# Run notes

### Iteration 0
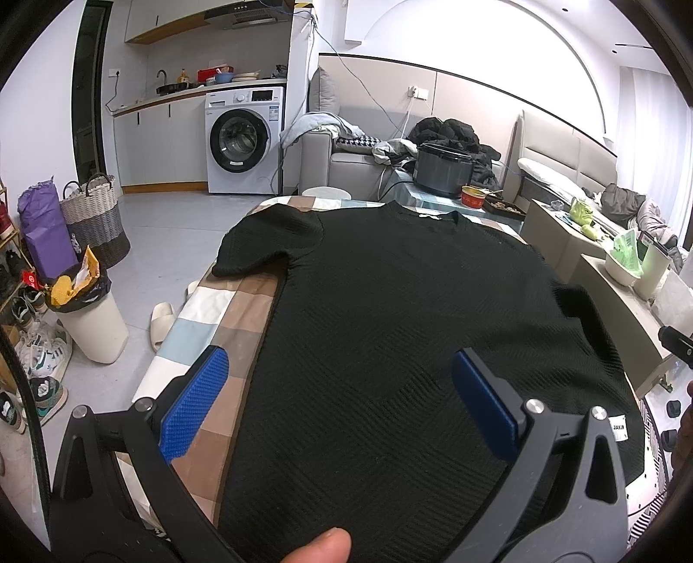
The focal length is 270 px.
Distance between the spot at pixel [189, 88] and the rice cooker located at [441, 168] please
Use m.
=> 2.49 m.

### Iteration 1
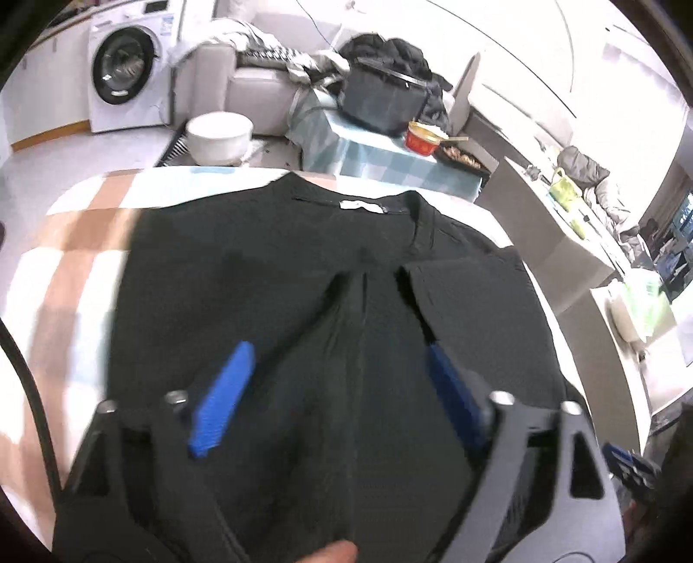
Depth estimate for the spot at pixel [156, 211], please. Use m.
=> 0.22 m.
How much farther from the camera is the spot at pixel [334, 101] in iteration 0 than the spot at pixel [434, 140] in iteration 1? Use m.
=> 1.16 m.
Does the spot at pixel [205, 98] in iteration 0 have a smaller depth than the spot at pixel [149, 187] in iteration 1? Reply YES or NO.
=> NO.
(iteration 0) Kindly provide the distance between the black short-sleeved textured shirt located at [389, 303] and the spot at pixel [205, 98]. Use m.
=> 2.49 m.
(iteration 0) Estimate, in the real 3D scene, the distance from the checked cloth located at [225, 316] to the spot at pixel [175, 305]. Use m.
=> 1.01 m.
